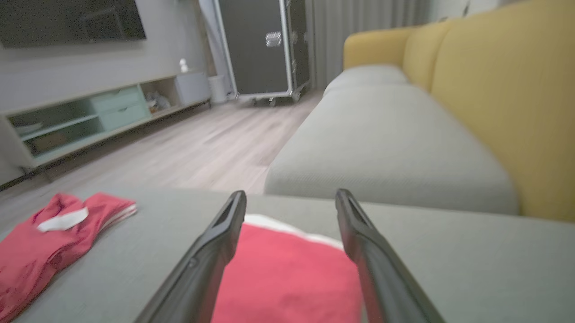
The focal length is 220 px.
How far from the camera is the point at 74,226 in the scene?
32.9cm

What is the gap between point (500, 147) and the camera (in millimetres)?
529

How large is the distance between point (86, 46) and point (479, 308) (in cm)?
283.0

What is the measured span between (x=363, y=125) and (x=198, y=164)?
1.119 m

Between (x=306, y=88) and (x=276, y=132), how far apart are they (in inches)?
66.47

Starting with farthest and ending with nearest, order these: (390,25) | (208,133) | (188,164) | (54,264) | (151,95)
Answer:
1. (390,25)
2. (151,95)
3. (208,133)
4. (188,164)
5. (54,264)

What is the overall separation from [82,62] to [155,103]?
2.172 ft

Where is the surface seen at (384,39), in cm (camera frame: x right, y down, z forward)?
(94.2, -137.2, 213.2)

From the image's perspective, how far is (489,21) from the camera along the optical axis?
2.160 feet

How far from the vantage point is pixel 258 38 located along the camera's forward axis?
2245 millimetres

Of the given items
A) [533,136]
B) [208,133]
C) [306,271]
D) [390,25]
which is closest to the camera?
[306,271]

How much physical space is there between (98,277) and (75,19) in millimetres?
2465

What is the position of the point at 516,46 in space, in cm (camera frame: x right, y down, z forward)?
(54.8, -31.9, 49.7)

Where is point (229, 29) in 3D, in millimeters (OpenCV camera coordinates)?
(-608, -1567, 2281)

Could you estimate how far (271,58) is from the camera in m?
2.308

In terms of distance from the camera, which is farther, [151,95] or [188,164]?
[151,95]

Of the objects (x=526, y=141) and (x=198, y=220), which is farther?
(x=526, y=141)

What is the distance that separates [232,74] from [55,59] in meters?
1.509

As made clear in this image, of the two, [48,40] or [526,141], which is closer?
[526,141]

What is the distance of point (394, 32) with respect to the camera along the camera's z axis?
2105mm

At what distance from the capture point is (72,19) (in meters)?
1.649

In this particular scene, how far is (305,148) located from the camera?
607 mm

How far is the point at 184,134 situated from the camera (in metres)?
2.076
